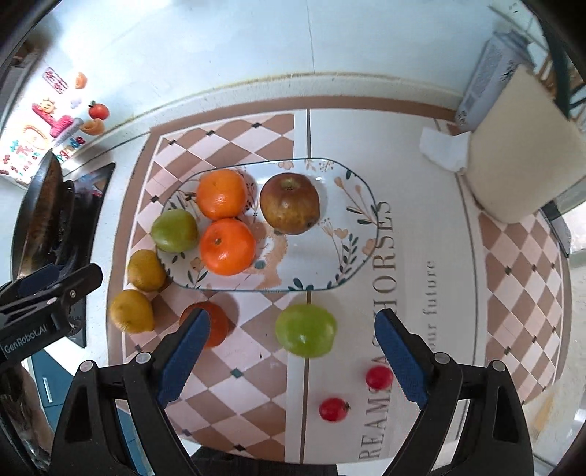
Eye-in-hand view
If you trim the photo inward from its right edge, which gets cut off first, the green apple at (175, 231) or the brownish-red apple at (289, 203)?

the brownish-red apple

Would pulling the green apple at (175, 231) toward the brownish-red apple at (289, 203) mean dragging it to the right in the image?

yes

